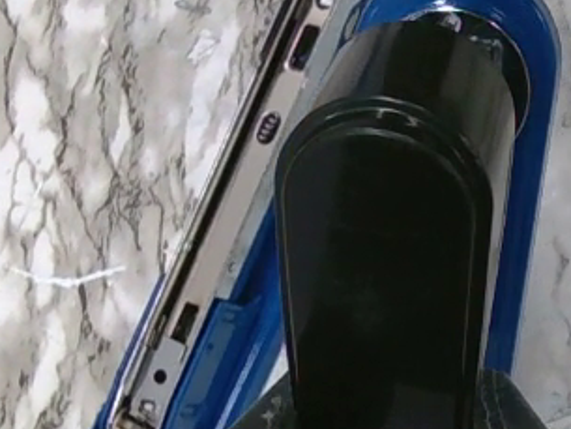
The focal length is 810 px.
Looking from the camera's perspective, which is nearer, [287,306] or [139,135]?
[287,306]

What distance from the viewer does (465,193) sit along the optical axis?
89mm

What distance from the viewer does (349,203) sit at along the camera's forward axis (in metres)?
0.09

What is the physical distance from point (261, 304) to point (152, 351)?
0.03 meters

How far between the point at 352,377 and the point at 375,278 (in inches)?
0.76

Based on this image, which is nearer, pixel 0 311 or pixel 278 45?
pixel 278 45

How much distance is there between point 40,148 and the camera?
0.28 m

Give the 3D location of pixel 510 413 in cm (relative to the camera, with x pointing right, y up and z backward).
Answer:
(3.2, -2.9, -11.2)

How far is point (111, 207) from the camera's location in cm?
26.7

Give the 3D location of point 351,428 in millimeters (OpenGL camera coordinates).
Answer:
(10, -32, -119)

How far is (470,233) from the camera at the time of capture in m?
0.09

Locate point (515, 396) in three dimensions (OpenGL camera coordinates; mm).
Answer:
(36, -28, -121)

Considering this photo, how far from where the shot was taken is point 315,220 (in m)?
0.10

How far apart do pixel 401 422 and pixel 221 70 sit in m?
0.17

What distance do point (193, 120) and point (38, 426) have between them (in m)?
0.10

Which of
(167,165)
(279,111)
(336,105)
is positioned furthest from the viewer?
(167,165)

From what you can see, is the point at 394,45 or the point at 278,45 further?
the point at 278,45

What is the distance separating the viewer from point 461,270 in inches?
3.72

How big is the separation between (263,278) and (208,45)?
0.265 feet

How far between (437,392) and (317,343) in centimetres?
1.8

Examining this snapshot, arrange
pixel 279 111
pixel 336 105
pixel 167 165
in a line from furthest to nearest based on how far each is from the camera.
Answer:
pixel 167 165 → pixel 279 111 → pixel 336 105

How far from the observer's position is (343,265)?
100mm

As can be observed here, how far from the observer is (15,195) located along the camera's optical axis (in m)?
0.28
